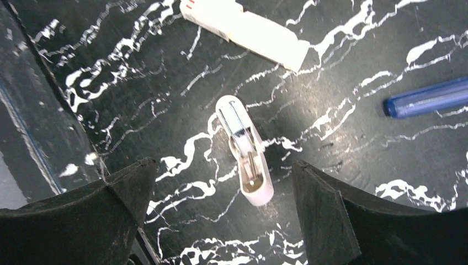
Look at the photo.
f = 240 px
How far away does the blue pen at 427,99 sit from the point where this was shot? Round it. Don't use digits.
twenty centimetres
what depth is the white stapler at 245,149 at
Round it. Don't use digits.
twenty-three centimetres
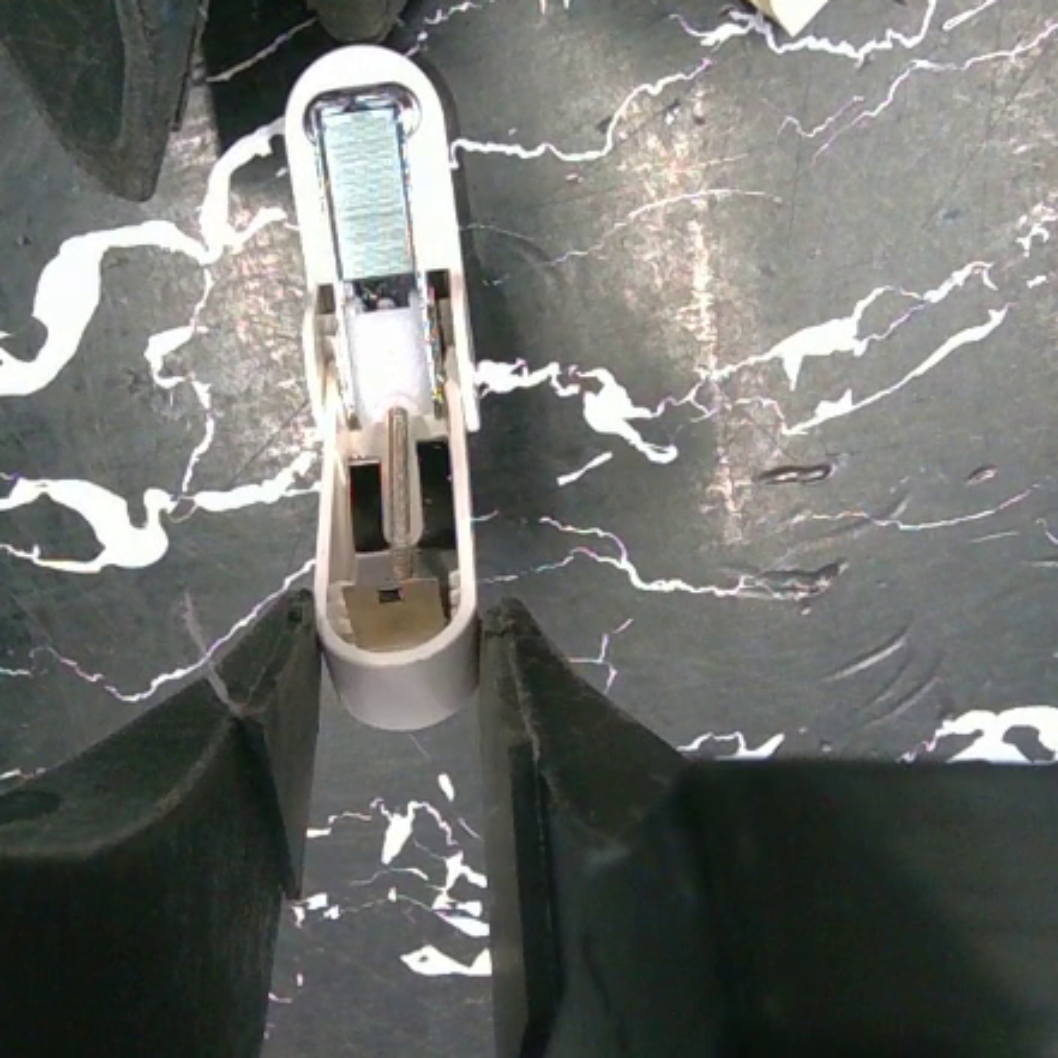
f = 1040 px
How far away does the stapler at 389,387 sit from the point where this was shot? Round it. Don't use digits.
seventeen centimetres
